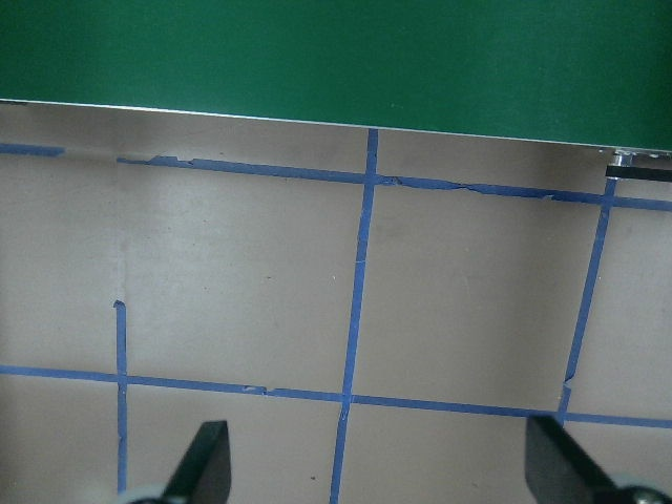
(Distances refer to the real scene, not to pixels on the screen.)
Estimate the distance that separates point (124, 151) and point (272, 286). A rough figure will do.
=> 197 mm
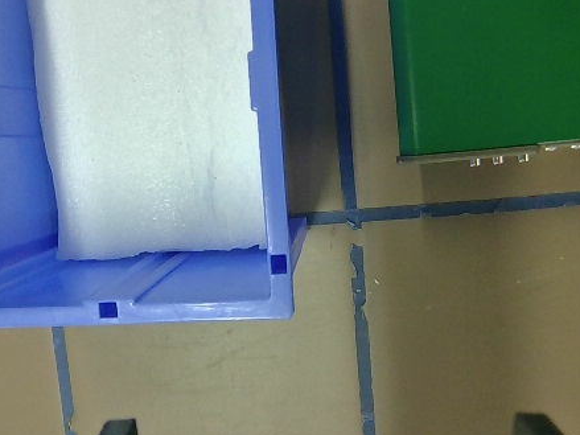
Estimate the distance that separates point (505, 130) and point (547, 413). A rough figure will do.
=> 226 mm
